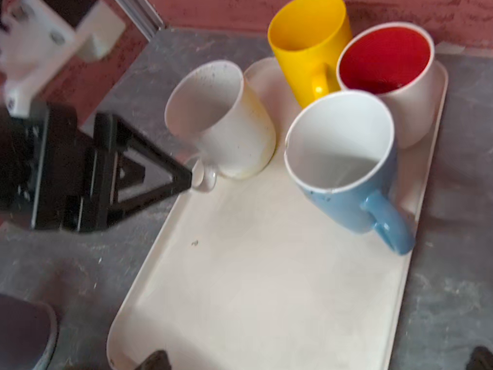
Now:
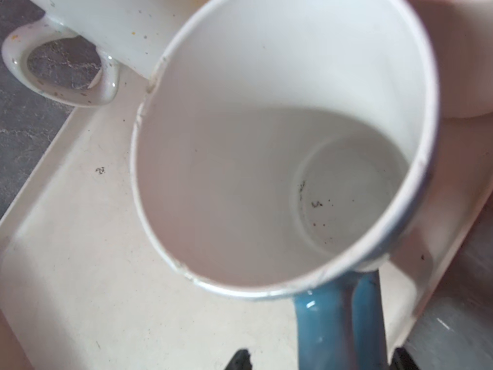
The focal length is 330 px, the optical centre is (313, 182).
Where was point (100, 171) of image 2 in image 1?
[195, 243]
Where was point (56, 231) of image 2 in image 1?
[170, 291]
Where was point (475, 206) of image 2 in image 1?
[424, 182]
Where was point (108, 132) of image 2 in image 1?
[195, 219]
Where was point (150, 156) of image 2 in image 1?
[293, 168]
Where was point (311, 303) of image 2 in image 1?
[370, 194]
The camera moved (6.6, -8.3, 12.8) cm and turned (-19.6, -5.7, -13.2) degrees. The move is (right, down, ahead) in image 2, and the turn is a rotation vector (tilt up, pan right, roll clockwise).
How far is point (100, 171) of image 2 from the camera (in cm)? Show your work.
Match in image 1: (195, 243)
Lens distortion: small
Corrected for the turn = (195, 243) rotated by (19.6, 5.7, 13.2) degrees = (232, 105)
Shift in x = 232 - 100 = 132 px
Pixels from centre = 232 - 313 = -81 px
Depth = (focal length · move right - pixels from centre · move ahead) / shift = (330 · 6.6 - (-81) · 12.8) / 132 = (2178 - (-1036.8)) / 132 = 3214.8 / 132 = 24.4 cm
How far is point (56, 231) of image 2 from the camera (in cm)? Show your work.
Match in image 1: (170, 291)
Lens distortion: small, but non-square pixels can throw off triangulation
Depth ≈ 24.0 cm
